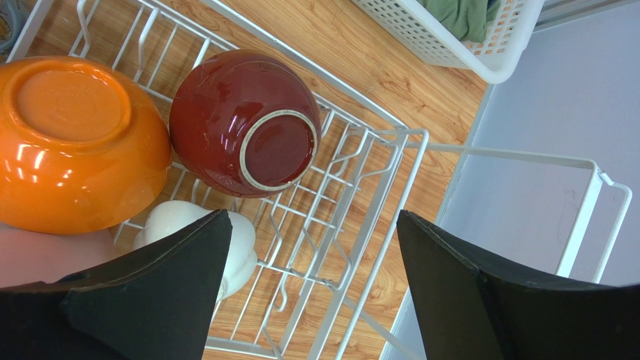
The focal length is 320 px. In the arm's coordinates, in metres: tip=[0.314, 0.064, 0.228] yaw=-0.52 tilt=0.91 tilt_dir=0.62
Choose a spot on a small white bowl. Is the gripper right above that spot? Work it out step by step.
Small white bowl: pixel (169, 221)
Going straight down, the gripper lands at: (255, 194)
Error right in the image: about -0.057 m
Error up in the image: about -0.018 m
Image right, in the arm's axes = (cos(yaw), sin(yaw)) = (cos(-0.52), sin(-0.52)) = (0.868, -0.497)
Image up, in the arm's axes = (-sin(yaw), cos(yaw)) = (0.497, 0.868)
Move = error right * image right + error up * image up = -0.057 * (0.868, -0.497) + (-0.018) * (0.497, 0.868) = (-0.058, 0.013) m
New position = tip + move = (0.314, 0.064) + (-0.058, 0.013) = (0.256, 0.077) m
Distance to move = sqrt((-0.058)^2 + 0.013^2) = 0.059 m
Lined up (within 0.02 m)? 0.059 >= 0.02, so no
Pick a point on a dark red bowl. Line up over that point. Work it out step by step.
Dark red bowl: pixel (240, 120)
Going straight down, the gripper lands at: (255, 194)
Error right in the image: about -0.014 m
Error up in the image: about 0.050 m
Image right, in the arm's axes = (cos(yaw), sin(yaw)) = (cos(-0.52), sin(-0.52)) = (0.868, -0.497)
Image up, in the arm's axes = (-sin(yaw), cos(yaw)) = (0.497, 0.868)
Move = error right * image right + error up * image up = -0.014 * (0.868, -0.497) + 0.050 * (0.497, 0.868) = (0.013, 0.050) m
New position = tip + move = (0.314, 0.064) + (0.013, 0.050) = (0.327, 0.114) m
Distance to move = sqrt(0.013^2 + 0.050^2) = 0.052 m
Lined up to begin with (within 0.02 m)? 0.052 >= 0.02, so no
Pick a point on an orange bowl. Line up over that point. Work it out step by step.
Orange bowl: pixel (75, 142)
Going straight down, the gripper lands at: (255, 194)
Error right in the image: about -0.101 m
Error up in the image: about 0.036 m
Image right, in the arm's axes = (cos(yaw), sin(yaw)) = (cos(-0.52), sin(-0.52)) = (0.868, -0.497)
Image up, in the arm's axes = (-sin(yaw), cos(yaw)) = (0.497, 0.868)
Move = error right * image right + error up * image up = -0.101 * (0.868, -0.497) + 0.036 * (0.497, 0.868) = (-0.070, 0.081) m
New position = tip + move = (0.314, 0.064) + (-0.070, 0.081) = (0.244, 0.145) m
Distance to move = sqrt((-0.070)^2 + 0.081^2) = 0.107 m
Lined up to begin with (within 0.02 m)? 0.107 >= 0.02, so no
